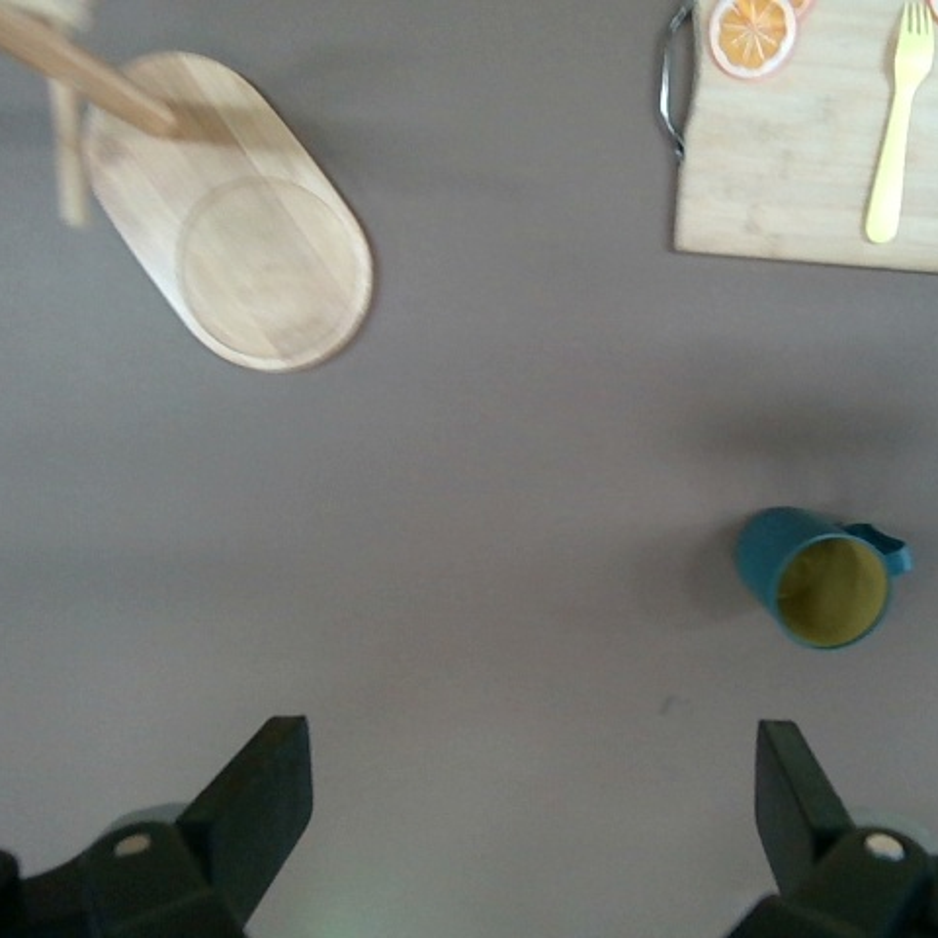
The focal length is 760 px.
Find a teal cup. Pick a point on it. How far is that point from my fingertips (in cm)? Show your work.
Where the fingertips would meet: pixel (532, 763), depth ≈ 16.4 cm
Teal cup: pixel (819, 571), depth ≈ 57.1 cm
Forward = object depth − fingertip depth = 57.1 − 16.4 = 40.7 cm
Right of the fingertips ≈ 19.1 cm
Down from the fingertips ≈ 0.9 cm
Total distance = √(forward² + right² + down²) = √(40.7² + 19.1² + 0.9²) = 45.0 cm
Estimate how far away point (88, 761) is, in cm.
57.9
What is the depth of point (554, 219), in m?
0.536
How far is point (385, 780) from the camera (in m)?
0.602
